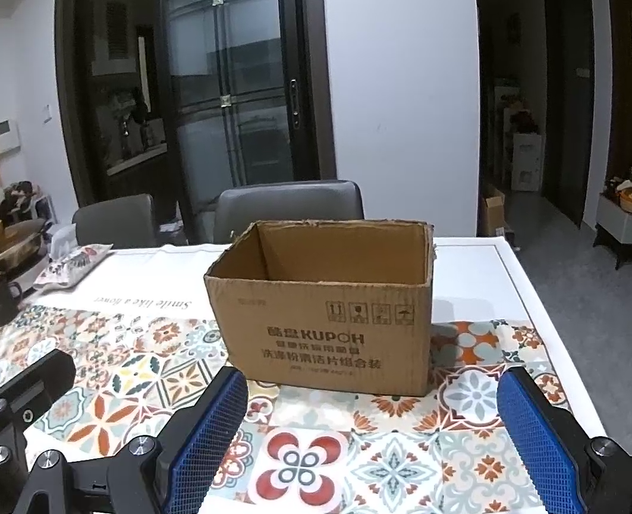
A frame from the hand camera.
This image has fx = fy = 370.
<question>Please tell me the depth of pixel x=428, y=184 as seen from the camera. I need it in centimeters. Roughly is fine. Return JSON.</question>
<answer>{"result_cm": 144}</answer>
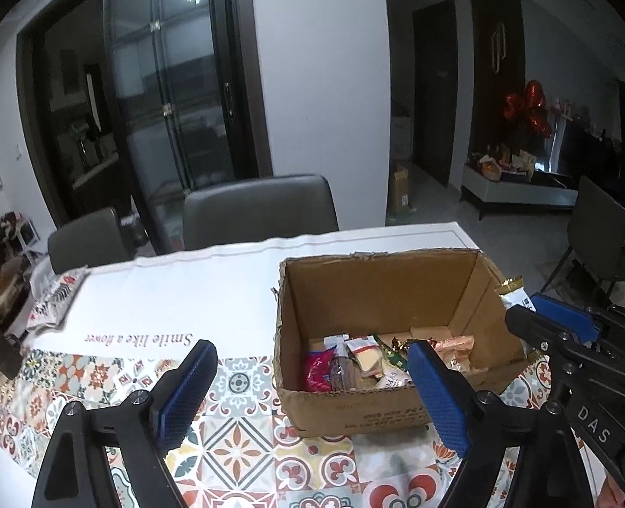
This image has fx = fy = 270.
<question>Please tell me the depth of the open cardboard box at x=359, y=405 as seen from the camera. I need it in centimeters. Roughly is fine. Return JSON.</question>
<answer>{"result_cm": 17}</answer>
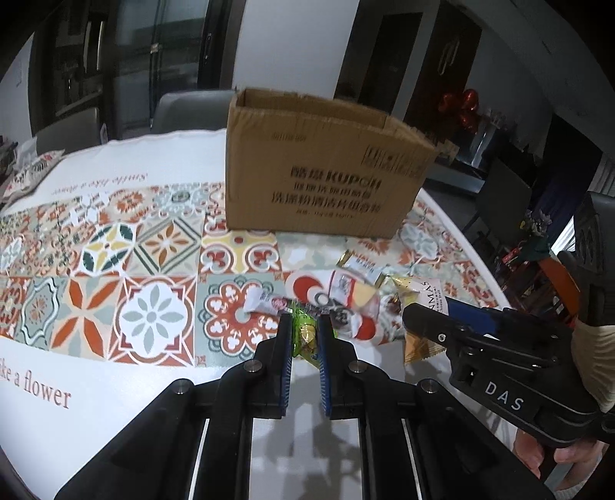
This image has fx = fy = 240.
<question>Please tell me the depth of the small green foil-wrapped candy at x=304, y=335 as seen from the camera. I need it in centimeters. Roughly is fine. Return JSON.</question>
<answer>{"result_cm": 12}</answer>
